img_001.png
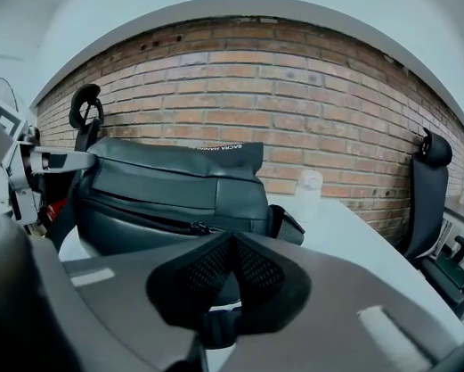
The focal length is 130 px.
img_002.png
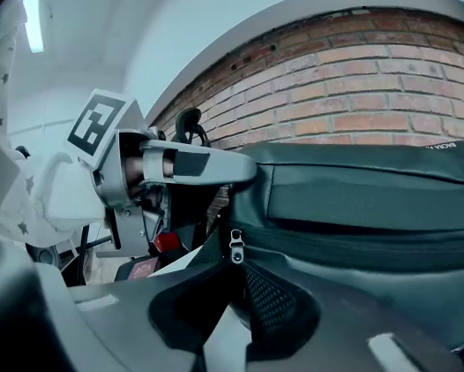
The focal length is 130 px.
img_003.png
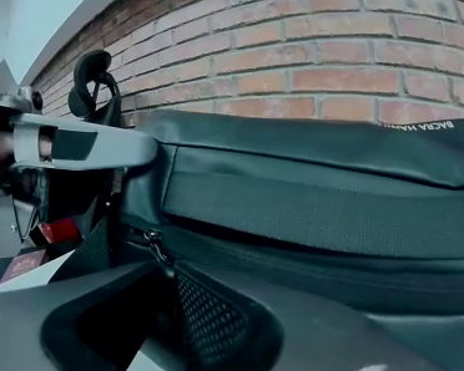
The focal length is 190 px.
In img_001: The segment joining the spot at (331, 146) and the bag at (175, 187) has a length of 51.9 cm.
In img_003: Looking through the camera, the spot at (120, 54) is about 50.6 cm away.
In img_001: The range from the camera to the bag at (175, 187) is 14.1 cm.
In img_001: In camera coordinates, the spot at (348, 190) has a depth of 44.7 cm.
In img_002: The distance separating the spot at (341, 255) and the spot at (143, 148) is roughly 18.8 cm.
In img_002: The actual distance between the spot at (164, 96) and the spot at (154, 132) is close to 85.3 cm.
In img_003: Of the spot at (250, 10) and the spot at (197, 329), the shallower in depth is the spot at (197, 329).
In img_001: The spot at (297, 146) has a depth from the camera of 42.5 cm.
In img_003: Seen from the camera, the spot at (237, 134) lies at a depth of 12.8 cm.
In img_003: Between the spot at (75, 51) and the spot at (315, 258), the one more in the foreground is the spot at (315, 258).
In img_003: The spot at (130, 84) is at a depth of 53.0 cm.
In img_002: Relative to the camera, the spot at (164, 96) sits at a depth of 72.8 cm.
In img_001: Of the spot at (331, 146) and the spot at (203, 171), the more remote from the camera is the spot at (331, 146).
